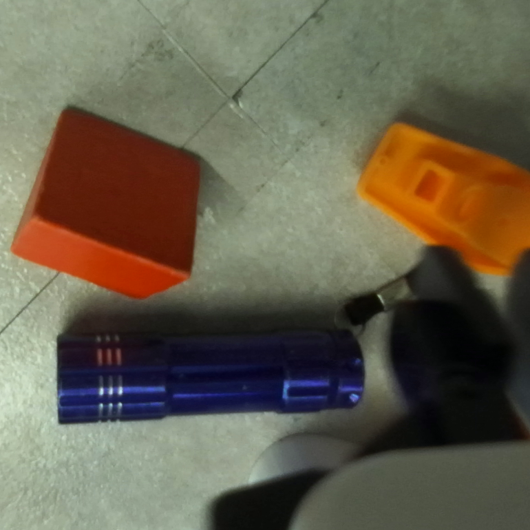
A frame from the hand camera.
If a waterline drawn on the image rose steadily from its bottom edge, which of the blue cylinder at [135, 376] or the orange toy at [107, 228] would it reach last?
(A) the blue cylinder
(B) the orange toy
B
Suppose you tipped the photo onto its side so its top edge faced right. Which of the orange toy at [107, 228] or the blue cylinder at [135, 376] would sit nearer the right edge?
(A) the blue cylinder
(B) the orange toy
B
If the frame stays fixed, which way must the picture move to put the blue cylinder at [135, 376] in the centre, left or right?
(A) right
(B) left
A
